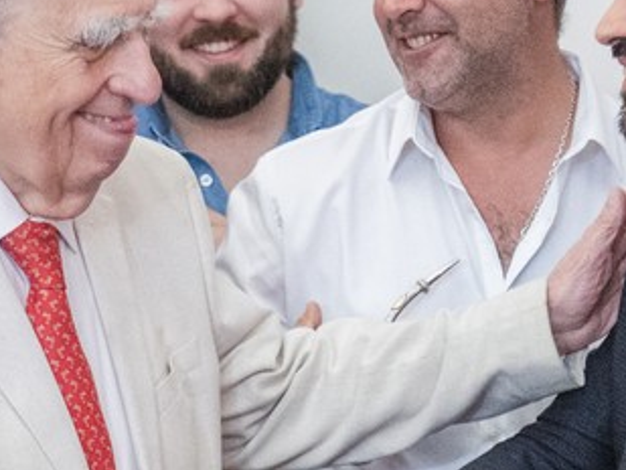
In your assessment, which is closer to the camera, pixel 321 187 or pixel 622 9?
pixel 622 9

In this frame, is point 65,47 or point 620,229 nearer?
point 65,47

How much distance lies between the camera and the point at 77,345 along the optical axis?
8.02ft

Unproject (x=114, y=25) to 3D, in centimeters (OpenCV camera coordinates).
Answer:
(-25, -27, 237)

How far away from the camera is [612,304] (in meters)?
2.86

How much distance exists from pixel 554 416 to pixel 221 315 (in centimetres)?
55

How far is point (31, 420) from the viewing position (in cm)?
231

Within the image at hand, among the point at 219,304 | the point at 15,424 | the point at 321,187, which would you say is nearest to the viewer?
the point at 15,424

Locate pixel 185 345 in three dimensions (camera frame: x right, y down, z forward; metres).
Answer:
(-0.18, 0.15, 2.61)

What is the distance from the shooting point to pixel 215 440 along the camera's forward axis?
263 centimetres

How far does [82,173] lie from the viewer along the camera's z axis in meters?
2.43

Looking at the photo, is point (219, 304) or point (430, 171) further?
point (430, 171)

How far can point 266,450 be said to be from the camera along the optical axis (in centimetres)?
283

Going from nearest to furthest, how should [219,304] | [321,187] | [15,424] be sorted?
[15,424] → [219,304] → [321,187]

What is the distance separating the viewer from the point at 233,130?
155 inches

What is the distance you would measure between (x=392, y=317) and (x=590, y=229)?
47cm

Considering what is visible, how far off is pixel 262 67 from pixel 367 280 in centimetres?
79

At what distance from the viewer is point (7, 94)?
2.37m

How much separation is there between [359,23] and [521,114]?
3.42ft

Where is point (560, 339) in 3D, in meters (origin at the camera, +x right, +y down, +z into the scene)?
(0.37, 0.16, 2.85)

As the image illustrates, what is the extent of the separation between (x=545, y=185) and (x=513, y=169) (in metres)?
0.08

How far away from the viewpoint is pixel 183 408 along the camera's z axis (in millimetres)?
2568

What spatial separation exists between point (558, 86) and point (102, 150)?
3.92 feet
